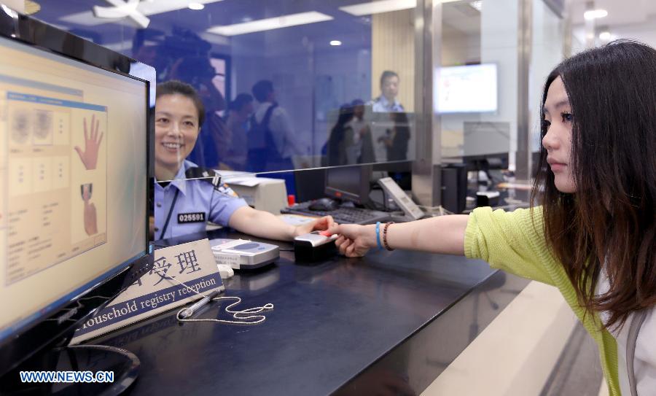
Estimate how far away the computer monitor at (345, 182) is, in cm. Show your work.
Edge pixels: (325, 185), (370, 185)
Physical size ≈ 18.3 cm
Size in pixels = 370 − 325 = 45 px
Focal length ≈ 520 px
Distance from the camera = focal length × physical size / size in pixels = 520 × 18.3 / 45 = 211.5 cm
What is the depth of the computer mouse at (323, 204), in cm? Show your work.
Edge pixels: (308, 205), (338, 205)
Physical size ≈ 11.5 cm
Size in pixels = 338 − 308 = 30 px
Distance from the camera = focal length × physical size / size in pixels = 520 × 11.5 / 30 = 199.3 cm
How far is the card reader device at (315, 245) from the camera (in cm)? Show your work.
Edge pixels: (293, 247), (336, 247)
Physical size ≈ 10.6 cm
Size in pixels = 336 − 293 = 43 px
Distance from the camera = focal length × physical size / size in pixels = 520 × 10.6 / 43 = 128.2 cm
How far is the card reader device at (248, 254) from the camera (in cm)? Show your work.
Edge pixels: (212, 252), (279, 254)
Physical size ≈ 15.2 cm
Size in pixels = √((279 − 212)² + (254 − 252)²) = 67 px
Distance from the camera = focal length × physical size / size in pixels = 520 × 15.2 / 67 = 118.0 cm
